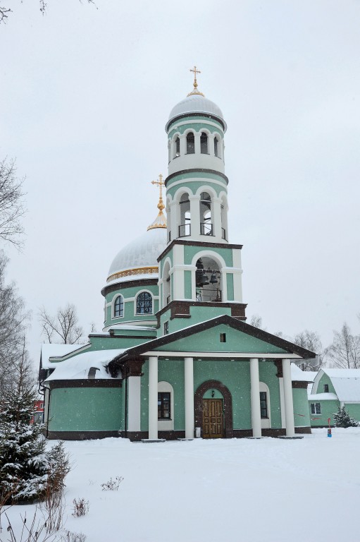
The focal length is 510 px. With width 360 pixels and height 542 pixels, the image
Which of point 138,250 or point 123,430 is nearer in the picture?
point 123,430

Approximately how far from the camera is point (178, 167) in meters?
26.6

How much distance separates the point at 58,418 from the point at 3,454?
52.9 feet

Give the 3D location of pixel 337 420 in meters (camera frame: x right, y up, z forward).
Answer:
(10.93, -10.32, 35.47)

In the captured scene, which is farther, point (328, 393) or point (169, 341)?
point (328, 393)

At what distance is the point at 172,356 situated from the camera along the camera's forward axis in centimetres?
2134

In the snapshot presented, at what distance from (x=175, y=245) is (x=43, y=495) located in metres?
17.2

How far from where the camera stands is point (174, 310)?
23688 millimetres

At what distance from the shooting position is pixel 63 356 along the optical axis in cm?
3142

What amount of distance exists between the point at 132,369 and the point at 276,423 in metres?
7.23

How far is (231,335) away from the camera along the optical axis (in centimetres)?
2281

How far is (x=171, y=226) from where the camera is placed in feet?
86.4

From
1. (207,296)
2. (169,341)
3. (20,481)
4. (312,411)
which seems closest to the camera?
(20,481)

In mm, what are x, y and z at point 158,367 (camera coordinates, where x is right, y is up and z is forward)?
(-928, -4222, 22484)

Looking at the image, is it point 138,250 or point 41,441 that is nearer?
point 41,441

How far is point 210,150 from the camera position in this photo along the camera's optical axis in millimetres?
26578

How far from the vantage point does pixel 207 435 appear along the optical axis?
2244 centimetres

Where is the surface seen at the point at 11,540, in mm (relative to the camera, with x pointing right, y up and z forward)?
(-1826, -2923, 5555)

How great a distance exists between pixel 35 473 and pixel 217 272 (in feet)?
58.7

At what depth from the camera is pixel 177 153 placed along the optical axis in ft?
90.0

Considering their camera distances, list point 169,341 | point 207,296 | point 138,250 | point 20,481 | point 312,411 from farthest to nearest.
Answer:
point 312,411
point 138,250
point 207,296
point 169,341
point 20,481

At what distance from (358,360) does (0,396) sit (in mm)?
57167

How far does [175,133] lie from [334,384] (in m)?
25.1
